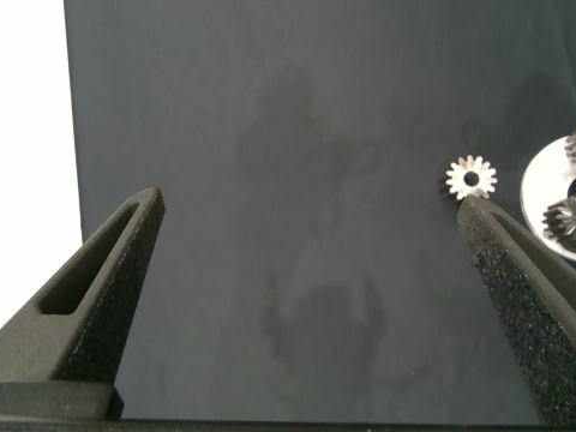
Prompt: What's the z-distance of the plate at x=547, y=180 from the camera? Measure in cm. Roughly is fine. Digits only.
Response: 42

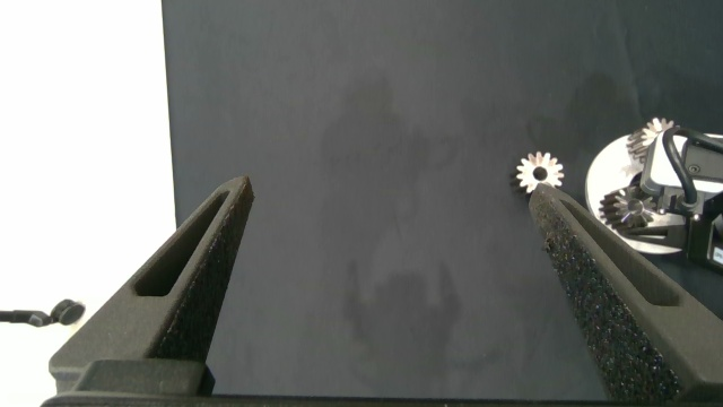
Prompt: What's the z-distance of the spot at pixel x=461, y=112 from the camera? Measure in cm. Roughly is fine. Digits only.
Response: 46

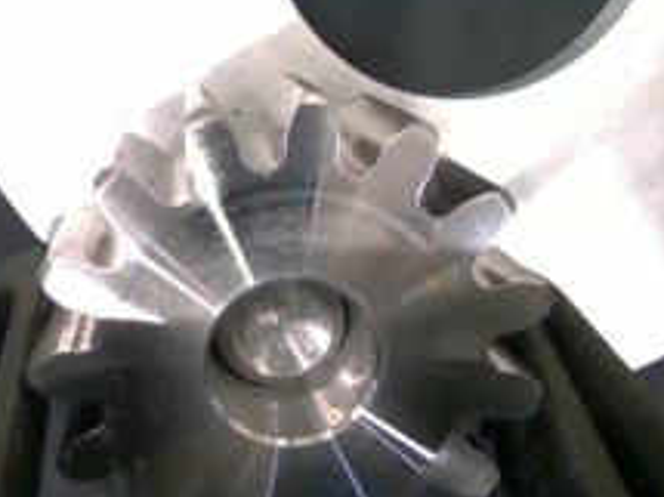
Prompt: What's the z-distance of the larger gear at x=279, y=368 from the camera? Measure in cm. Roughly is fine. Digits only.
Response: 10

